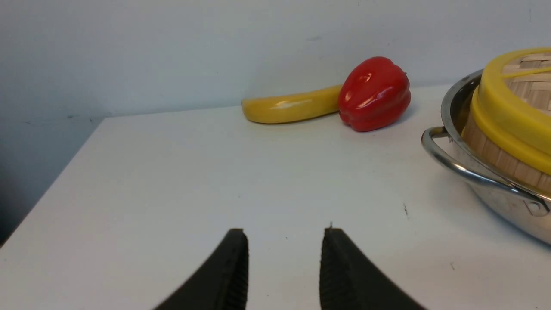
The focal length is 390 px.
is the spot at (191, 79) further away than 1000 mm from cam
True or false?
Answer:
false
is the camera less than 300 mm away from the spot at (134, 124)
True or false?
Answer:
false
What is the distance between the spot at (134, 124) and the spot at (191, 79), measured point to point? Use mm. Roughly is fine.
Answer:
Around 108 mm, point to point.
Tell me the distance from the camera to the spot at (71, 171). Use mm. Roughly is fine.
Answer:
Its depth is about 486 mm.
